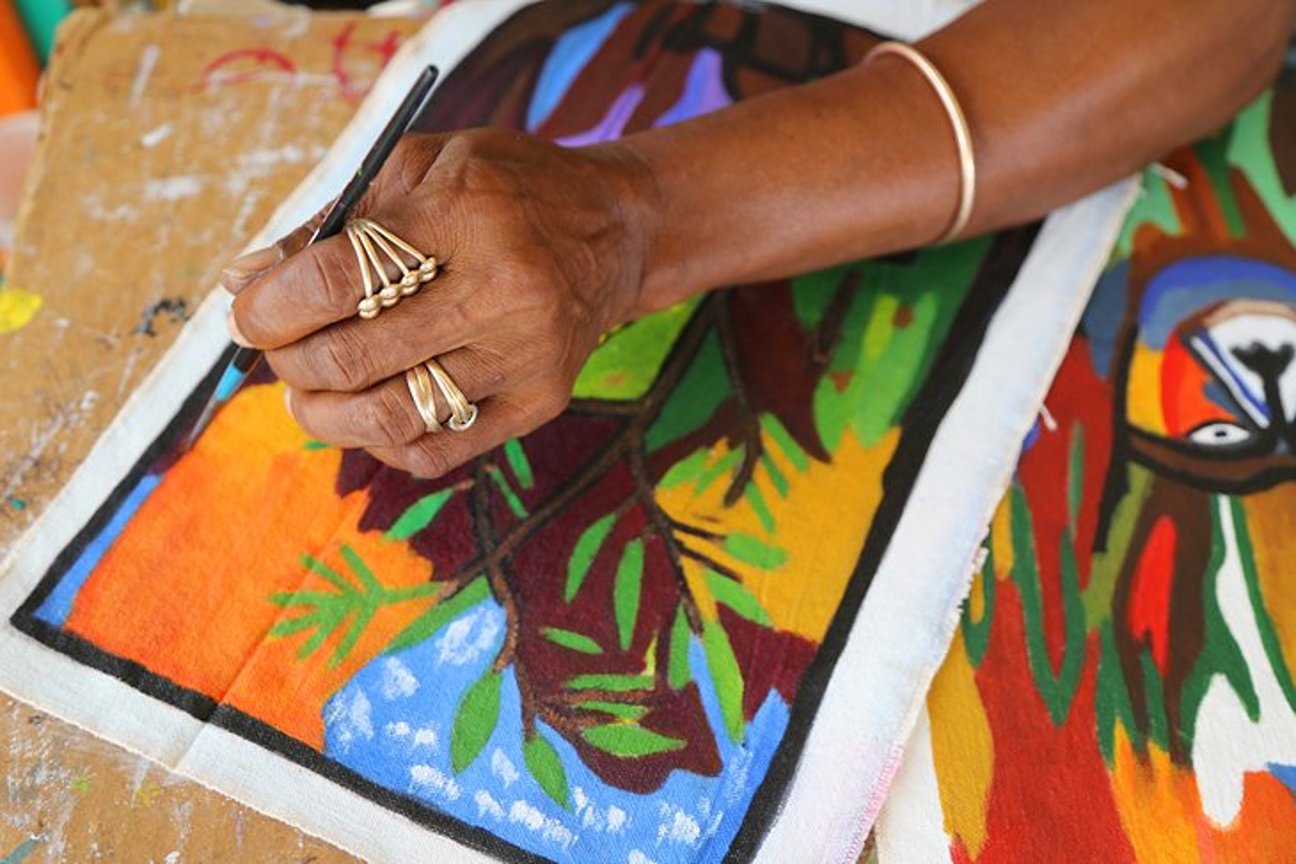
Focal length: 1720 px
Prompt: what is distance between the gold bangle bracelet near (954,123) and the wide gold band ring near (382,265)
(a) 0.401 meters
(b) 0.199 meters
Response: b

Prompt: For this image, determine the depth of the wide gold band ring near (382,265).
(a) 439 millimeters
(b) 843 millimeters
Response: a

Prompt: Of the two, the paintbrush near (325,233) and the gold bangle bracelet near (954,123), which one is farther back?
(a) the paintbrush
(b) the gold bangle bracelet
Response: b

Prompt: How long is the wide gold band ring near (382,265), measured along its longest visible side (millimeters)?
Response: 23 millimeters

